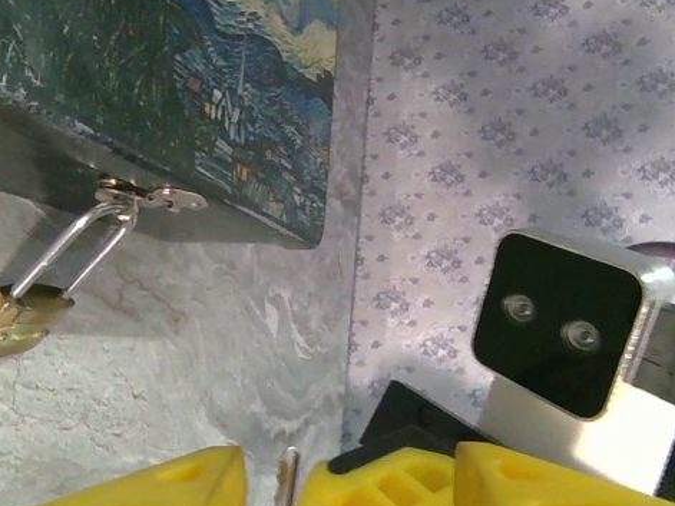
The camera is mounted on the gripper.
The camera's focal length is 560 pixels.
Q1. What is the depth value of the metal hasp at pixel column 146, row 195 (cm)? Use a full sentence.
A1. The camera sees the metal hasp at pixel column 146, row 195 at a depth of 17.8 cm.

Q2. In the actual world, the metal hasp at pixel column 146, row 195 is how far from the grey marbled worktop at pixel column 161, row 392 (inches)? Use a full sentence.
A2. In the real scene, the metal hasp at pixel column 146, row 195 and the grey marbled worktop at pixel column 161, row 392 are separated by 6.3 in, point to point.

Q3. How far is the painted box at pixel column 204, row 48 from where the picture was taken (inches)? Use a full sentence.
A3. In camera coordinates, the painted box at pixel column 204, row 48 has a depth of 7.0 in.

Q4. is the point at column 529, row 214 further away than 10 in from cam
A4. Yes.

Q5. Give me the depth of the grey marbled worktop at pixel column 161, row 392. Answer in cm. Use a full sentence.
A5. The z-distance from the camera to the grey marbled worktop at pixel column 161, row 392 is 30.5 cm.

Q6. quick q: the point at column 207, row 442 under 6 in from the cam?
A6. No.

